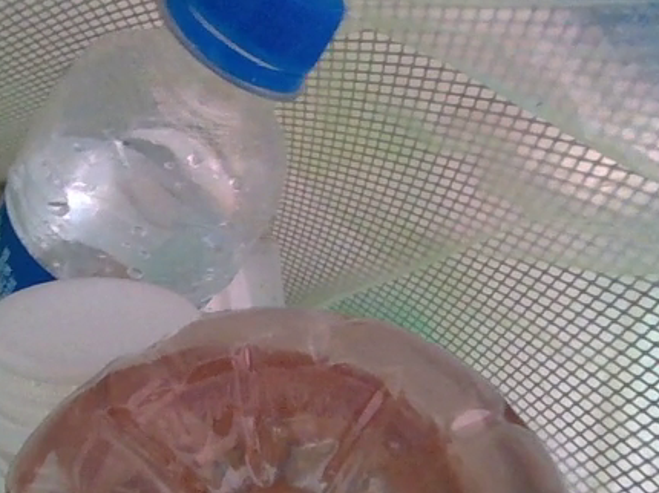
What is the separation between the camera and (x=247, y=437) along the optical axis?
56 mm

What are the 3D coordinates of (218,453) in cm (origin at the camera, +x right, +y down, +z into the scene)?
(-1.1, 2.0, 5.6)

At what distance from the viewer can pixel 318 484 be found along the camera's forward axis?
55mm

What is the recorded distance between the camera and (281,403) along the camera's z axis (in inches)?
2.28

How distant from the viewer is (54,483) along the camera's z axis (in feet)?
0.179

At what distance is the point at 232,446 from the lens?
0.185 feet

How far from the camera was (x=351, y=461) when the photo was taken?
0.057 meters

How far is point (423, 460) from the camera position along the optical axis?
57mm

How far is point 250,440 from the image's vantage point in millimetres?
56

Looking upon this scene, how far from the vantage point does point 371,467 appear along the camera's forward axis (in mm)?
57
